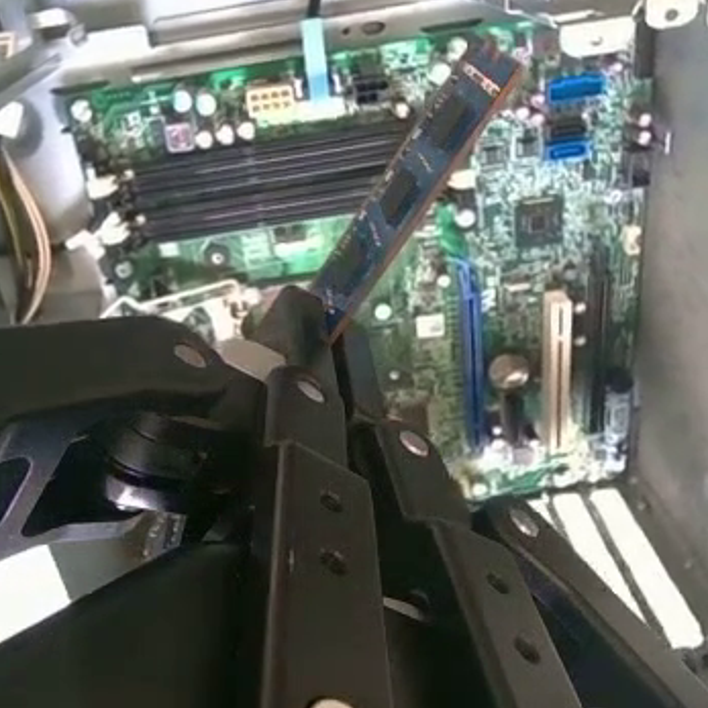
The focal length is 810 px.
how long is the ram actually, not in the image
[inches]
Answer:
2
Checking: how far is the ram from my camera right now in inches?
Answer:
6
